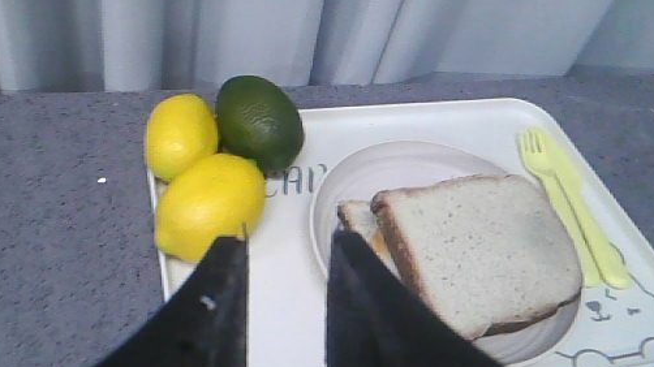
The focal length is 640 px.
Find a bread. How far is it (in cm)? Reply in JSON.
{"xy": [481, 245], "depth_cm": 43.4}
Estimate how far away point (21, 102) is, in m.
0.54
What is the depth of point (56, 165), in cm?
49.3
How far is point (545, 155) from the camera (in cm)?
57.2
